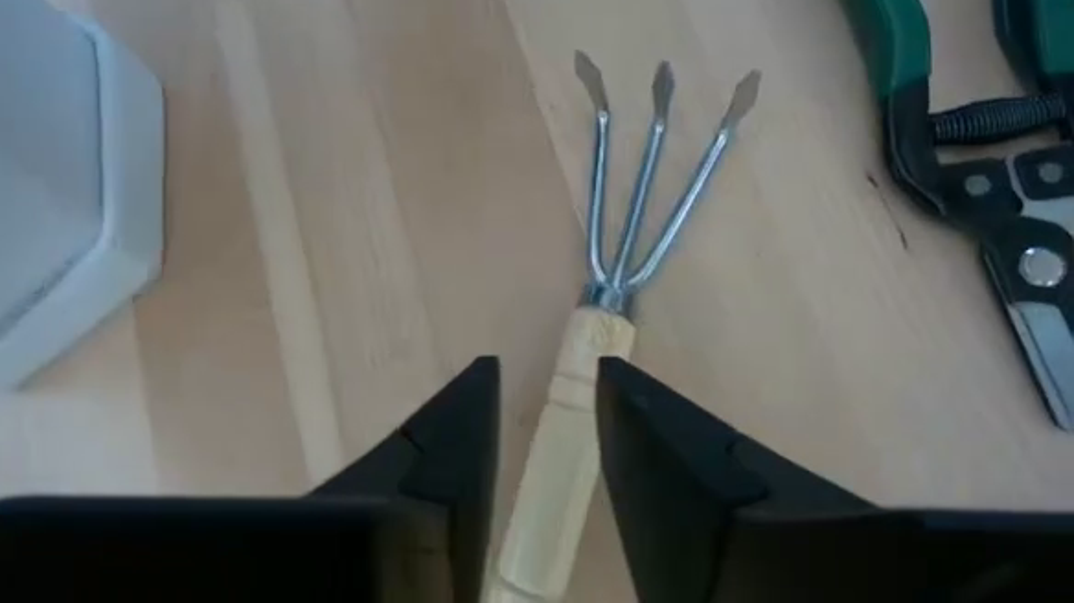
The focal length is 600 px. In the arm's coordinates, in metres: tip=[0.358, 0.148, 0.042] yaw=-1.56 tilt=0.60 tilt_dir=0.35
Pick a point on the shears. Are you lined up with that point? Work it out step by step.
Shears: at (964, 162)
Going straight down, the gripper lands at: (567, 387)
Offset right in the picture: about 0.095 m
Offset up in the picture: about 0.051 m
Picture right, in the arm's axes = (cos(yaw), sin(yaw)) = (cos(-1.56), sin(-1.56)) = (0.011, -1.000)
Picture up, in the arm's axes = (-sin(yaw), cos(yaw)) = (1.000, 0.011)
Move = offset right * picture right + offset up * picture up = 0.095 * (0.011, -1.000) + 0.051 * (1.000, 0.011) = (0.052, -0.094) m
Goal = tip + move = (0.358, 0.148) + (0.052, -0.094) = (0.410, 0.054) m
Distance to move = sqrt(0.052^2 + (-0.094)^2) = 0.107 m
Lined up (within 0.02 m)? 0.107 >= 0.02, so no
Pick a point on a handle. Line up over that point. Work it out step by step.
Handle: at (559, 466)
Going straight down, the gripper lands at: (567, 387)
Offset right in the picture: about -0.002 m
Offset up in the picture: about -0.019 m
Picture right, in the arm's axes = (cos(yaw), sin(yaw)) = (cos(-1.56), sin(-1.56)) = (0.011, -1.000)
Picture up, in the arm's axes = (-sin(yaw), cos(yaw)) = (1.000, 0.011)
Move = offset right * picture right + offset up * picture up = -0.002 * (0.011, -1.000) + (-0.019) * (1.000, 0.011) = (-0.019, 0.002) m
Goal = tip + move = (0.358, 0.148) + (-0.019, 0.002) = (0.339, 0.150) m
Distance to move = sqrt((-0.019)^2 + 0.002^2) = 0.019 m
Lined up already (within 0.02 m)? 0.019 < 0.02, so yes
